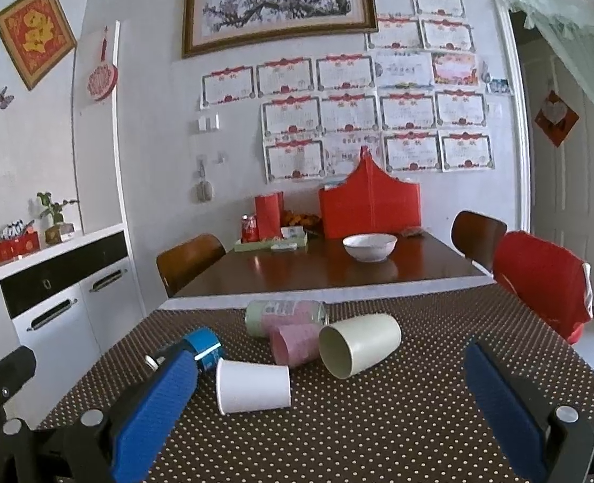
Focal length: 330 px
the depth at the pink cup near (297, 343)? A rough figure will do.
Roughly 0.5 m
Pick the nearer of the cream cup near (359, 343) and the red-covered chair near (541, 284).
The cream cup
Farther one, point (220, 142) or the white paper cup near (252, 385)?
Point (220, 142)
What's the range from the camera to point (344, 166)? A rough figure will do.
Roughly 1.5 m
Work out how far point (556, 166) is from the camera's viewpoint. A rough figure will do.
Roughly 1.8 m
